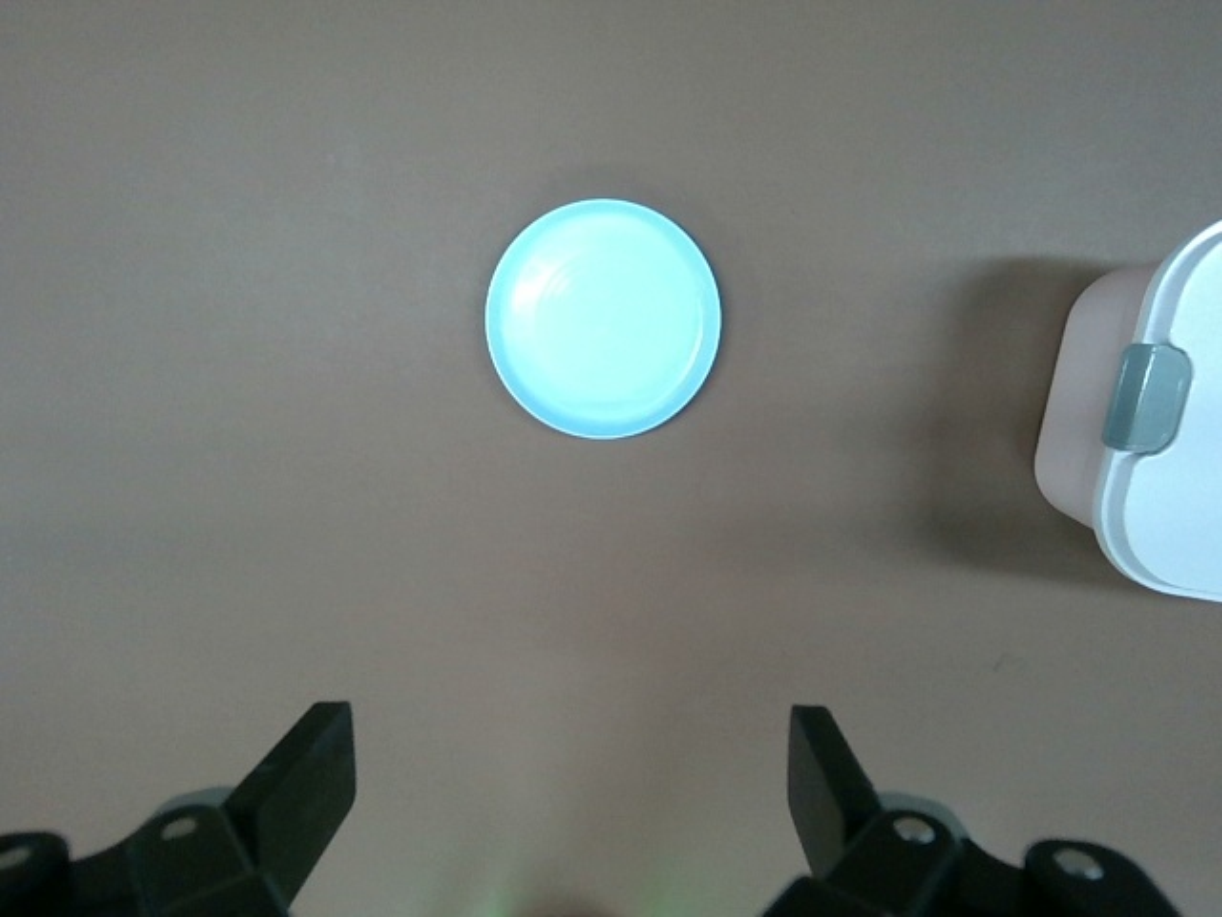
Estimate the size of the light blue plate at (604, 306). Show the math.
Physical span ≈ 18.4 cm
Edge pixels: (604, 201), (604, 438)
Apparent span = 438 - 201 = 237 px
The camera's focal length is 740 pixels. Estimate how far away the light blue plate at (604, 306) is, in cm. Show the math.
Depth = focal length · physical span / apparent span = 740 · 18.4 / 237 = 57.5 cm
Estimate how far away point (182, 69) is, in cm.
57.7
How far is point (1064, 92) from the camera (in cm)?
55.2
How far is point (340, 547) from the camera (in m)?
0.645
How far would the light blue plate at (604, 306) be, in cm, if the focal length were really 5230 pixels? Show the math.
Depth = focal length · physical span / apparent span = 5230 · 18.4 / 237 = 406.0 cm
